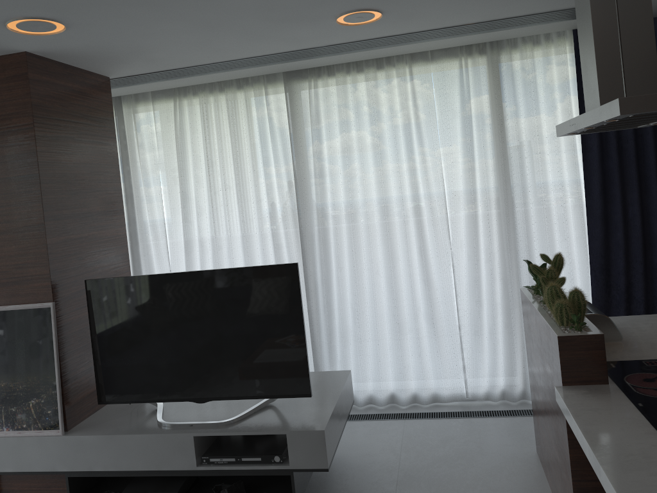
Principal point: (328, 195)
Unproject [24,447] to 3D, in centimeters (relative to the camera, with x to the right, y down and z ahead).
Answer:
(-163, 134, 303)

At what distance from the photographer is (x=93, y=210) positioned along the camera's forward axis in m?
3.47

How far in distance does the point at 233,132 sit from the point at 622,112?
2.97 meters

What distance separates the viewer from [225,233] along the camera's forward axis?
14.6ft

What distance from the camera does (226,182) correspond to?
4.42m

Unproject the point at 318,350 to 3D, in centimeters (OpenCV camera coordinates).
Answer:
(-8, 118, 431)

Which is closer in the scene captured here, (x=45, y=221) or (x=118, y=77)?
(x=45, y=221)

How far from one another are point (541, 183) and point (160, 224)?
9.54ft

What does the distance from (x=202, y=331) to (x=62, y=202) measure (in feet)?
3.55

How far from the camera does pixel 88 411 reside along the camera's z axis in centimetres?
323

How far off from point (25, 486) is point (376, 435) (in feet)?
6.82

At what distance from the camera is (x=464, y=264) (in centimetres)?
411

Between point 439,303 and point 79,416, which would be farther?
point 439,303

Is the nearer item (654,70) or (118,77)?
(654,70)

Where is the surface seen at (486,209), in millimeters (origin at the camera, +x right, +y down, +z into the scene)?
(1123, 97, 4025)

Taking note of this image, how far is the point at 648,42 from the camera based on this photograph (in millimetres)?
2462

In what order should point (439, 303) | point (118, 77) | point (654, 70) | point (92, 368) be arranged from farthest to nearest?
point (439, 303), point (118, 77), point (92, 368), point (654, 70)

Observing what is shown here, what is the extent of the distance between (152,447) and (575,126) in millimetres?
2597

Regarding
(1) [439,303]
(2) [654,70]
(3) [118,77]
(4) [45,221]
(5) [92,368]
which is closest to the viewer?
(2) [654,70]

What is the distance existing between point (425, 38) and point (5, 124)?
250 centimetres

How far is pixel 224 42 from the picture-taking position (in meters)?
3.24

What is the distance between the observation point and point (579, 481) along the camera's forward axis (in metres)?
2.30

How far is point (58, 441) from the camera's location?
9.82 ft
